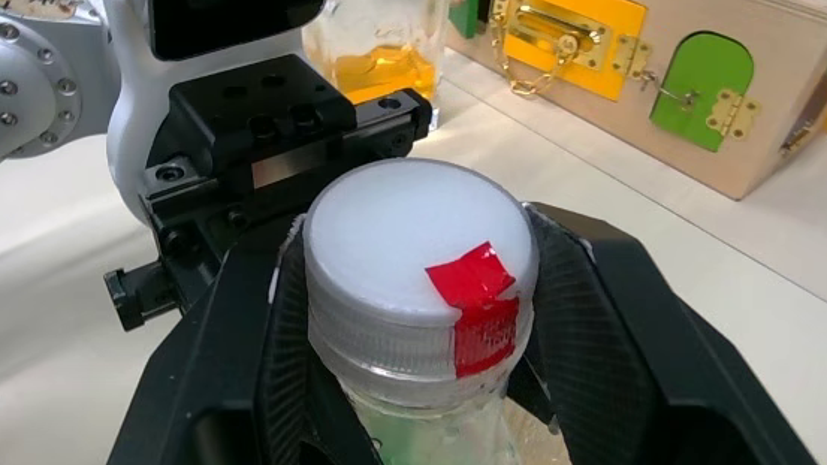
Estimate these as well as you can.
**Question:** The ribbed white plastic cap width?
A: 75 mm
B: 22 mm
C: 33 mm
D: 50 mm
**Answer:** C

